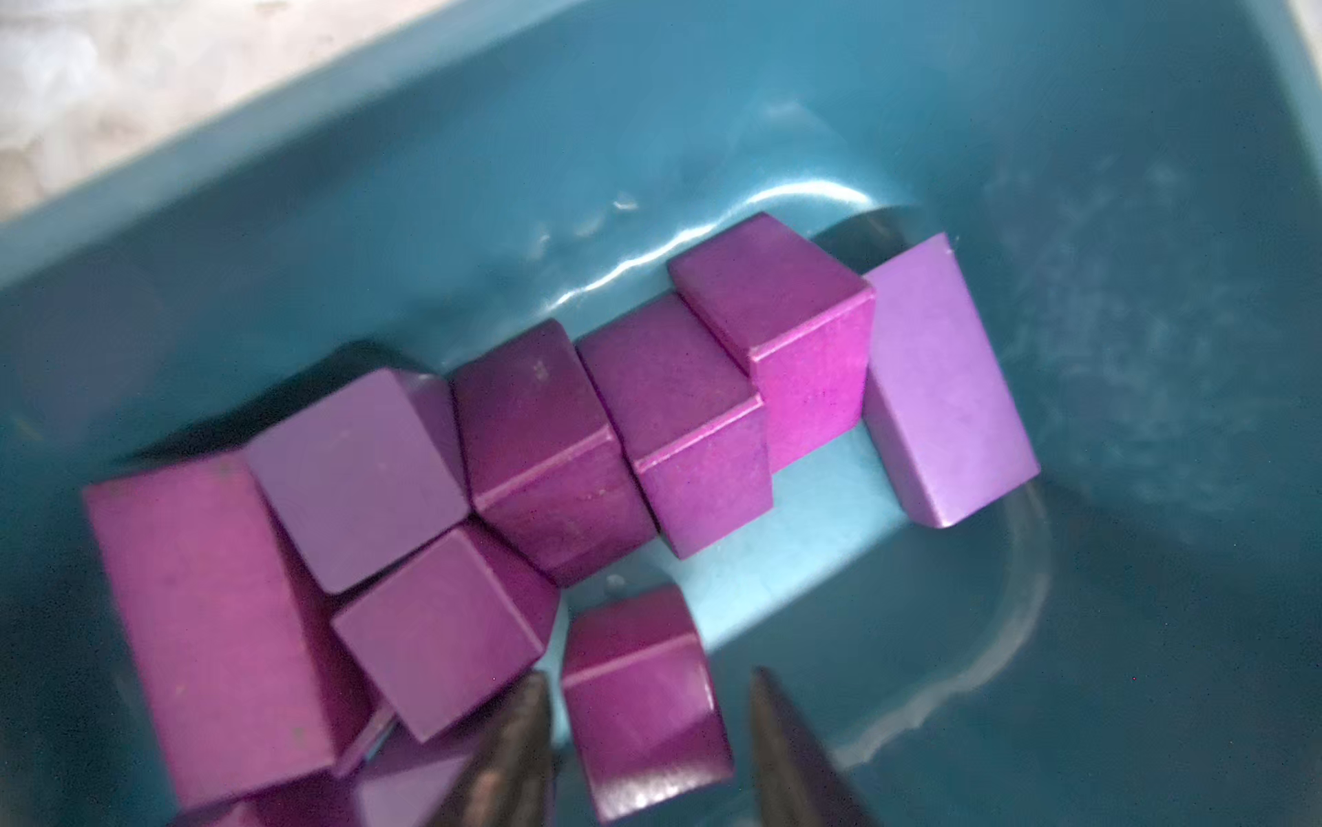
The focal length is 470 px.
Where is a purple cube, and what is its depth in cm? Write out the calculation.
Pixel: (644, 723)
Opposite edges: (572, 724), (712, 681)
Size in the image = sqrt((712 - 572)^2 + (724 - 681)^2) = 146 px
Physical size: about 2.8 cm
Depth = focal length * physical size / size in the image = 470 * 2.8 / 146 = 9.0 cm
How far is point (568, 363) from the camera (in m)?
0.100
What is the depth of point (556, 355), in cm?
10.1
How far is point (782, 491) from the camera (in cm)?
11.9
